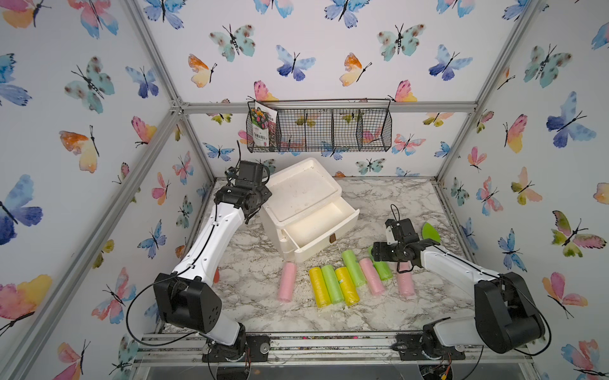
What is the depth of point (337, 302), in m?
0.82
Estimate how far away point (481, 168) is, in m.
0.97
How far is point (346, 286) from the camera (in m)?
0.85
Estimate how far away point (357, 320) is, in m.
0.81
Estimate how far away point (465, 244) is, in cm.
104.0
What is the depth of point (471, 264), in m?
0.53
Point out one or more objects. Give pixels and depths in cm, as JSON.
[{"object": "white drawer cabinet", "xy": [305, 206], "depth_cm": 81.2}]
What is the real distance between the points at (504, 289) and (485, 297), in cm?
8.4
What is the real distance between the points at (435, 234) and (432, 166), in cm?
37.5
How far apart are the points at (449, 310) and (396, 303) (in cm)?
18.2
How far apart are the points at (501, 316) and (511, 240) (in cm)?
51.3
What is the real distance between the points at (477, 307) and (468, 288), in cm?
4.5
